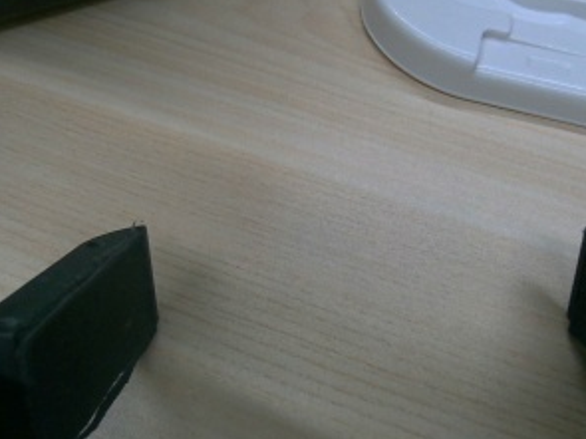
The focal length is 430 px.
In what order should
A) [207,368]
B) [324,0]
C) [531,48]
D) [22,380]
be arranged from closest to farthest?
[22,380] → [207,368] → [531,48] → [324,0]

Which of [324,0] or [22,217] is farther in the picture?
[324,0]

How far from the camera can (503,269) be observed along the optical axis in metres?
0.10

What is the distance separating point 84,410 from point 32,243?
0.197ft

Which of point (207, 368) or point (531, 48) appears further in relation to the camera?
point (531, 48)

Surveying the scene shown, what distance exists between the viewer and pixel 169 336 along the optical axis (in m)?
0.10

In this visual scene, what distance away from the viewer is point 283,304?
100 mm

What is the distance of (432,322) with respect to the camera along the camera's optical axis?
9.6cm

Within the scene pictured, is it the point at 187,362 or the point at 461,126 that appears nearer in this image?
the point at 187,362

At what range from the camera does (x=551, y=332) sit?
9.3 cm

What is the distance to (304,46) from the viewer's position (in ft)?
0.45

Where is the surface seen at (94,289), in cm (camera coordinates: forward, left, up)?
(6.6, 3.0, -1.0)

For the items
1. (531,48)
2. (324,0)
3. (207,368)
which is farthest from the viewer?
(324,0)

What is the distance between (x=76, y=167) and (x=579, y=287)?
124 mm

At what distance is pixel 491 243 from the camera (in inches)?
4.07

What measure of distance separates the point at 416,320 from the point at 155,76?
0.339 ft

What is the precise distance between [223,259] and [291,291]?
0.02 m

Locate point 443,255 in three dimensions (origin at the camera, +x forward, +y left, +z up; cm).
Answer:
(10.3, -3.7, -0.9)

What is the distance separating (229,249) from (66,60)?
0.281 feet

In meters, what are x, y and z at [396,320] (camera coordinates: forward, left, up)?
(0.096, -0.023, -0.023)

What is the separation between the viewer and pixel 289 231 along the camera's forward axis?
108mm

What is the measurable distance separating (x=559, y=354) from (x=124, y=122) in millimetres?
126

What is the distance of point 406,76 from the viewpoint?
12.9 cm
